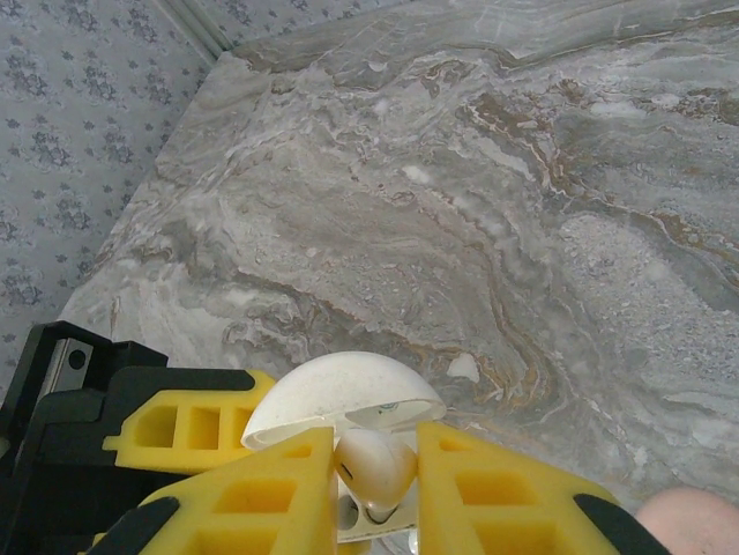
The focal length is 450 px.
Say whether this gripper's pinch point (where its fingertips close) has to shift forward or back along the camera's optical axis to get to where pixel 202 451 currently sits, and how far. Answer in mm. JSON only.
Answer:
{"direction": "forward", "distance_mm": 21}

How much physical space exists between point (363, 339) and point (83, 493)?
0.737 feet

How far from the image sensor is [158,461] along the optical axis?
0.372 ft

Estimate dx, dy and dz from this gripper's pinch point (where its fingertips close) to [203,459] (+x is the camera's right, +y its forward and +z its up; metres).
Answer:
(-0.043, 0.020, -0.011)

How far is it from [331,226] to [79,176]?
0.429 metres

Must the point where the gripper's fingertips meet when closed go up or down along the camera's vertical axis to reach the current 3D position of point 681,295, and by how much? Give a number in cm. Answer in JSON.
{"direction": "up", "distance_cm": 2.6}

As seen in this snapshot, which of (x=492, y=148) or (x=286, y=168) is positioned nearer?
(x=492, y=148)

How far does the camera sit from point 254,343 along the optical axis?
384 mm

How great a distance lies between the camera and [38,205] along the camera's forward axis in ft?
1.894

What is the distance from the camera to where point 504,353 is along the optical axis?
0.282 meters

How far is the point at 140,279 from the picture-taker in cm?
51.4

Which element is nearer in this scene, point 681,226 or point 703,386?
point 703,386

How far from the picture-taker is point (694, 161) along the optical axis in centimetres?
28.4

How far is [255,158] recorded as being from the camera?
1.710ft

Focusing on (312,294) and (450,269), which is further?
(312,294)

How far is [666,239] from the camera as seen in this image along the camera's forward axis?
26.9 centimetres

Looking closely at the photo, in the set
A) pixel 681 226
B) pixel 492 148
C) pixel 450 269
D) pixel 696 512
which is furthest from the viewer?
pixel 492 148

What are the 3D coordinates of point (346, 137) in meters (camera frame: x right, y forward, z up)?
(-0.025, 0.461, 0.144)

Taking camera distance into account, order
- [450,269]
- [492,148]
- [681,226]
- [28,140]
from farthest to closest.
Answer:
[28,140] → [492,148] → [450,269] → [681,226]

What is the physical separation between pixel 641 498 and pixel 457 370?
116mm

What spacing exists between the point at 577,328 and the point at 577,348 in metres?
0.012

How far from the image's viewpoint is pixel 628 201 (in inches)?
11.45

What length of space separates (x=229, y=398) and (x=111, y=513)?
55 millimetres

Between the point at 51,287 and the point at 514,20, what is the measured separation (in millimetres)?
646

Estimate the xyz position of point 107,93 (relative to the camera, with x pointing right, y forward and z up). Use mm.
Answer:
(-373, 632, 262)

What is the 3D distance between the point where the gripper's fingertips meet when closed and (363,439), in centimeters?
1.0

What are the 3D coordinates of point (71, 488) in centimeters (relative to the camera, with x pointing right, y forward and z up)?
(-8.2, 12.1, -5.7)
